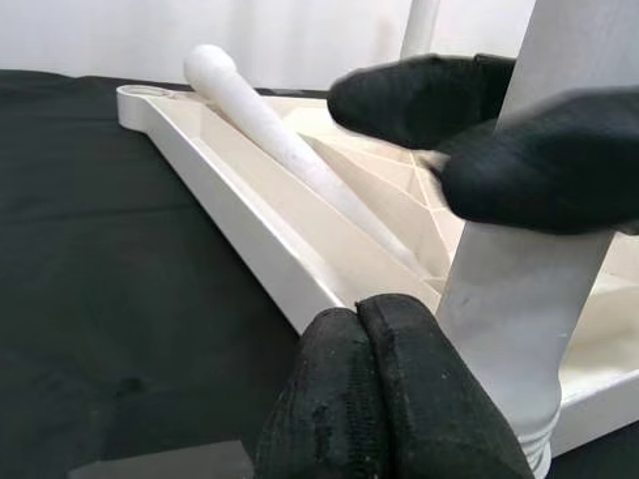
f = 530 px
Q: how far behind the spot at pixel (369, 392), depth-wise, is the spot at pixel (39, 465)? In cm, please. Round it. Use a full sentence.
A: How much farther the spot at pixel (39, 465) is than the spot at pixel (369, 392) from the camera: 11 cm.
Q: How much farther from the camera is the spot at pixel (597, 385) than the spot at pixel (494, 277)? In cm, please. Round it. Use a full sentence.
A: The distance from the camera to the spot at pixel (597, 385) exceeds that to the spot at pixel (494, 277) by 7 cm.
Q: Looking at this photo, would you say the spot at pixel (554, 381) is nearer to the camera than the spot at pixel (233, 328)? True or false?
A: True.
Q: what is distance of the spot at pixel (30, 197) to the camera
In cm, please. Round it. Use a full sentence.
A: Looking through the camera, the spot at pixel (30, 197) is about 37 cm away.
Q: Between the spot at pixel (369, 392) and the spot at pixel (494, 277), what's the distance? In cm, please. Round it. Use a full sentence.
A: From the spot at pixel (369, 392) to the spot at pixel (494, 277) it is 8 cm.
